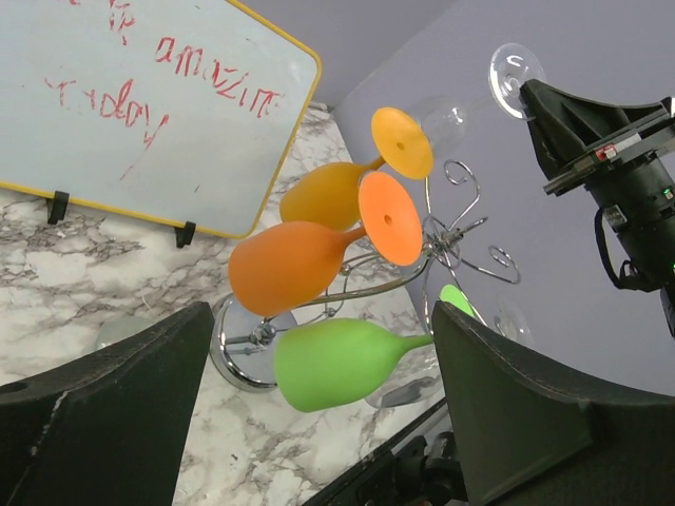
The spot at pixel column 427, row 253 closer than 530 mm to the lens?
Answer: Yes.
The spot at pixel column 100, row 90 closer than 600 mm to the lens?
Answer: Yes.
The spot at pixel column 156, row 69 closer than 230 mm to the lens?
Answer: No.
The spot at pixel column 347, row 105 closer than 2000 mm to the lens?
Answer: Yes.
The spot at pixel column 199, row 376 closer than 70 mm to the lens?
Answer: No.
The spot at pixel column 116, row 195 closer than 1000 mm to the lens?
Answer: Yes.
